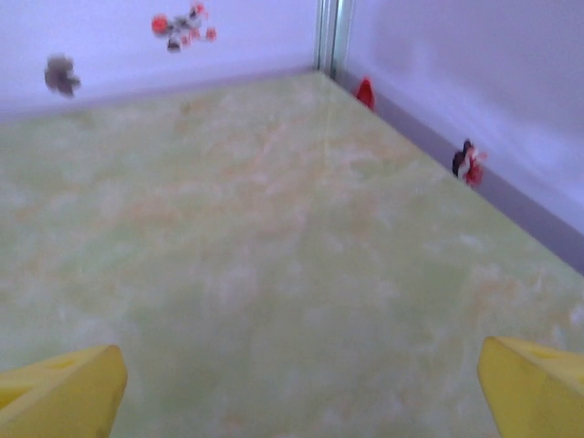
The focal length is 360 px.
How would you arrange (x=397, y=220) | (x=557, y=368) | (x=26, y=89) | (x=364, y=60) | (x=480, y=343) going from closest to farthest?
1. (x=557, y=368)
2. (x=480, y=343)
3. (x=397, y=220)
4. (x=26, y=89)
5. (x=364, y=60)

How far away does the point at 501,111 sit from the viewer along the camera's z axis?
11.55 inches

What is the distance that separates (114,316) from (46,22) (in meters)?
0.320

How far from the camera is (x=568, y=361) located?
7.4cm

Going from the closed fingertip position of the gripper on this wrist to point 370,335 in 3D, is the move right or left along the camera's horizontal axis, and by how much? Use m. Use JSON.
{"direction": "right", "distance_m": 0.038}

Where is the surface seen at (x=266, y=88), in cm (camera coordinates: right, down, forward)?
(-3.2, -15.4, 41.5)

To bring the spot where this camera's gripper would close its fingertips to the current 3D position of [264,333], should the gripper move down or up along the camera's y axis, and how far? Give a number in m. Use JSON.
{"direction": "down", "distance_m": 0.024}

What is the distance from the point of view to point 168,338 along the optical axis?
18.4cm

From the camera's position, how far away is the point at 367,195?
27.4 cm

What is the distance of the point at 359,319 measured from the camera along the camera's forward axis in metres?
0.195

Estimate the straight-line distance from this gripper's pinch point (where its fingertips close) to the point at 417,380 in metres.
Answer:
0.107

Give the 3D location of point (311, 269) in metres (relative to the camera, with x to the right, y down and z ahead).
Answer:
(0.011, 0.031, 0.220)

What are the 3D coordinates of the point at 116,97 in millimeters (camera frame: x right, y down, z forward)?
(-205, -141, 406)

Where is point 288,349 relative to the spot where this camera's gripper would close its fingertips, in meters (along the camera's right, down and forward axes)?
(-0.005, 0.030, 0.089)

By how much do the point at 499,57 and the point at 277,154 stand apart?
0.196 m

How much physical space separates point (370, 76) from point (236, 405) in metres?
0.396

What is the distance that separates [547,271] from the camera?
223 mm

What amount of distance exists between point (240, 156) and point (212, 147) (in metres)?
0.031

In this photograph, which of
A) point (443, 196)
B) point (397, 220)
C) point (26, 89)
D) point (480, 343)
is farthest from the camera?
point (26, 89)

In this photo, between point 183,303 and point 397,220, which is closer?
point 183,303

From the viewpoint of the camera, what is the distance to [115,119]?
0.352 m

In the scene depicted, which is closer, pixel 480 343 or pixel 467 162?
pixel 480 343

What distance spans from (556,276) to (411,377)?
0.125 m

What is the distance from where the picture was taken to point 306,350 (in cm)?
18.2

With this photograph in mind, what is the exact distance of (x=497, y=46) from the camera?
28.1 cm

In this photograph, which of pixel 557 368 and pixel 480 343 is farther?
pixel 480 343

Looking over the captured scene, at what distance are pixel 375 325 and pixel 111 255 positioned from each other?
0.167m
